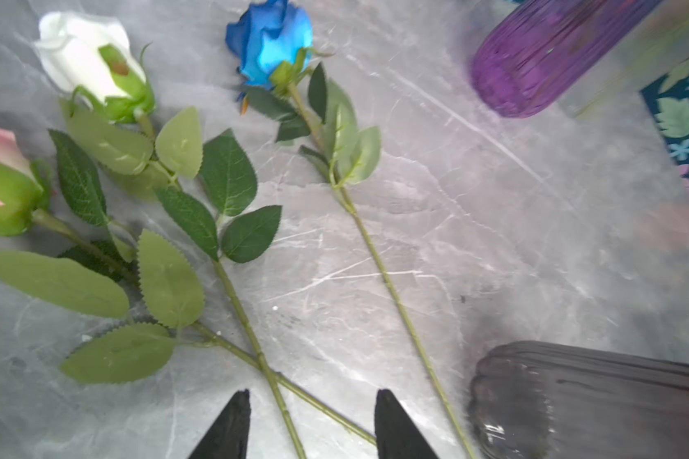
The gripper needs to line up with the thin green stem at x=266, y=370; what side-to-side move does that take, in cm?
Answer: 2.9 to the left
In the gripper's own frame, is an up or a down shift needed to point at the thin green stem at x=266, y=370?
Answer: down
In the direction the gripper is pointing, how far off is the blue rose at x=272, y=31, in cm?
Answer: 16.7
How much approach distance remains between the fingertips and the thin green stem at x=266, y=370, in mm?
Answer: 62
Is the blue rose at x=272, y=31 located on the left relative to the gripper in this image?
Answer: Yes
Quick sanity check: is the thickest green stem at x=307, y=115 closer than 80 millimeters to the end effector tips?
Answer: No
